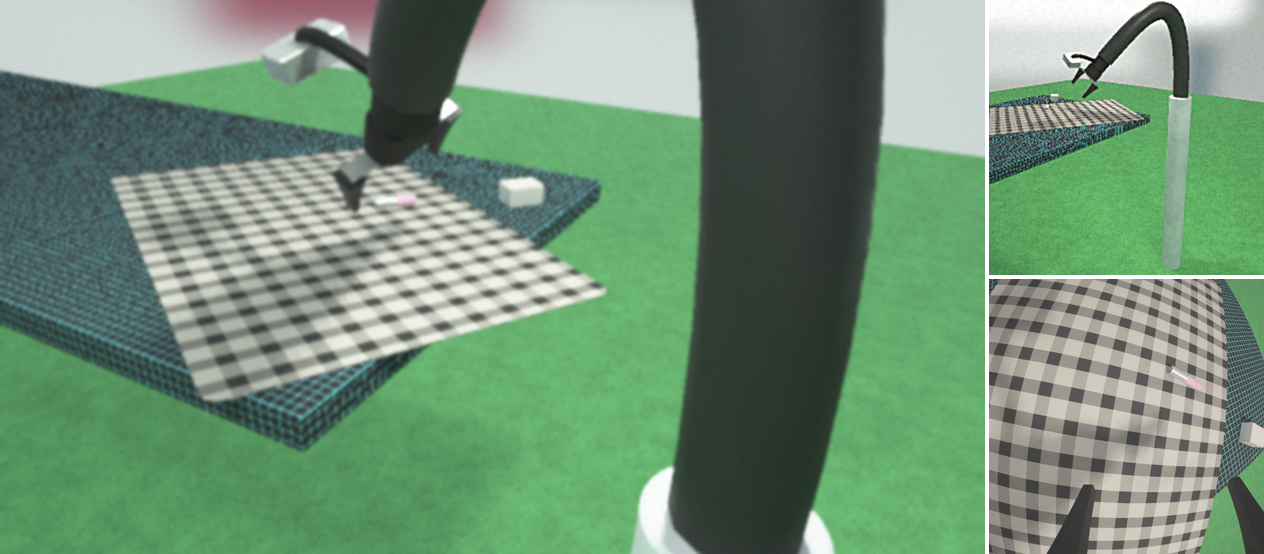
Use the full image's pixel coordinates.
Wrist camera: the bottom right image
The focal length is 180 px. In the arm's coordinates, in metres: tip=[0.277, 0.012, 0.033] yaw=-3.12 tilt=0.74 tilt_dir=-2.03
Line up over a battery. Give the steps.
Battery: at (1185, 378)
Going straight down, the gripper lands at: (1131, 467)
Offset right in the picture: about 0.063 m
Offset up in the picture: about 0.091 m
Picture right, in the arm's axes = (cos(yaw), sin(yaw)) = (cos(-3.12), sin(-3.12)) = (-1.000, -0.022)
Picture up, in the arm's axes = (-sin(yaw), cos(yaw)) = (0.022, -1.000)
Move = offset right * picture right + offset up * picture up = 0.063 * (-1.000, -0.022) + 0.091 * (0.022, -1.000) = (-0.061, -0.092) m
Target = tip + move = (0.277, 0.012) + (-0.061, -0.092) = (0.216, -0.080) m
Distance to move = sqrt((-0.061)^2 + (-0.092)^2) = 0.110 m
Lined up to begin with (within 0.02 m)? 0.110 >= 0.02, so no
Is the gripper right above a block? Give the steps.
Block: at (1252, 435)
Going straight down, the gripper lands at: (1131, 467)
Offset right in the picture: about 0.169 m
Offset up in the picture: about 0.020 m
Picture right, in the arm's axes = (cos(yaw), sin(yaw)) = (cos(-3.12), sin(-3.12)) = (-1.000, -0.022)
Picture up, in the arm's axes = (-sin(yaw), cos(yaw)) = (0.022, -1.000)
Move = offset right * picture right + offset up * picture up = 0.169 * (-1.000, -0.022) + 0.020 * (0.022, -1.000) = (-0.169, -0.024) m
Target = tip + move = (0.277, 0.012) + (-0.169, -0.024) = (0.108, -0.012) m
Distance to move = sqrt((-0.169)^2 + (-0.024)^2) = 0.171 m
Lined up (within 0.02 m)? 0.171 >= 0.02, so no
